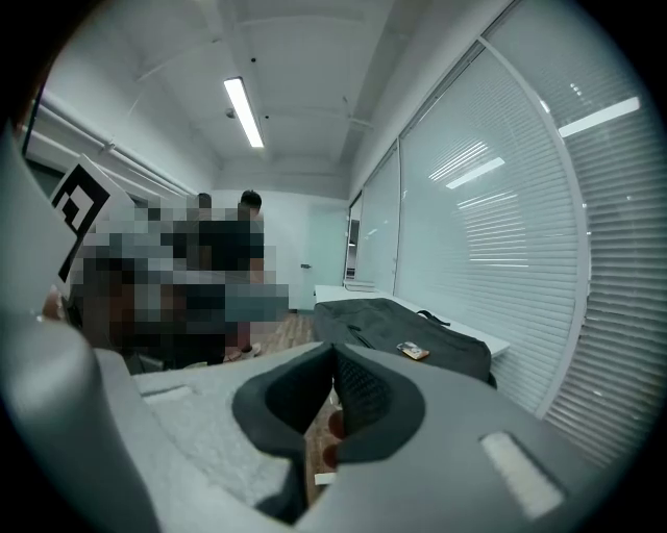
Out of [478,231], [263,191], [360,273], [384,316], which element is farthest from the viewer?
[263,191]

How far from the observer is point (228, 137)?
234.3 centimetres

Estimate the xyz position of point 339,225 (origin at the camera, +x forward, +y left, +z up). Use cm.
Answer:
(340.8, -9.7, 88.1)

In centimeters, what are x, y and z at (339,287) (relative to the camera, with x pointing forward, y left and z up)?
(148.5, -4.2, -21.5)

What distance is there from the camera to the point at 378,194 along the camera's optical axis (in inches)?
71.81

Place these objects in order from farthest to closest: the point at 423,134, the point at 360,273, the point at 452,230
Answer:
the point at 360,273 → the point at 423,134 → the point at 452,230

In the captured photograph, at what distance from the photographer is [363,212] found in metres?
2.422

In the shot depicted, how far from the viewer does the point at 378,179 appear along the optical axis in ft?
6.116

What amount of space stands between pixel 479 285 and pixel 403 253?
2.264 feet

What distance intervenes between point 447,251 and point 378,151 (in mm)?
1802

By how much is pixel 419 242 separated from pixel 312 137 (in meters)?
3.134

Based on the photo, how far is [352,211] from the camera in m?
3.345

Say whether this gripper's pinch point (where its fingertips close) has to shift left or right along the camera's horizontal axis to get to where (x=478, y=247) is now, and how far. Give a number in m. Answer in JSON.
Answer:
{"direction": "right", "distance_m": 0.660}

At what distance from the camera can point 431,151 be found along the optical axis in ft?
2.829

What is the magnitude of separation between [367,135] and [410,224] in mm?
2336

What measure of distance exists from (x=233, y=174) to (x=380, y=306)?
4.260m

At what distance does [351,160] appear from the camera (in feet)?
10.942

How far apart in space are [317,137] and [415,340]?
3.682 metres

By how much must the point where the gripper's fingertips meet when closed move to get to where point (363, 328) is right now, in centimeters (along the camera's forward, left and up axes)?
(30.8, -8.5, -12.2)

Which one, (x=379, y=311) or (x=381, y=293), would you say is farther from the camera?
(x=381, y=293)

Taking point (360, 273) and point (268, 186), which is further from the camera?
point (268, 186)

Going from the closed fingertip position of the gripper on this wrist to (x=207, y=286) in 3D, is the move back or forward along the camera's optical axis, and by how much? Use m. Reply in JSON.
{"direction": "back", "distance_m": 0.028}

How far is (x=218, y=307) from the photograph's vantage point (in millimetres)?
83

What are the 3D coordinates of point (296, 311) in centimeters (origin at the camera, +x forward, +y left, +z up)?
(330.5, 83.4, -101.4)

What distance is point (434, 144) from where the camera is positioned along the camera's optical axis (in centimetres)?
83.4

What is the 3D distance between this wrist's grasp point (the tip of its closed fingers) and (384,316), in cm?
42.3

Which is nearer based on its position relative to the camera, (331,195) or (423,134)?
(423,134)
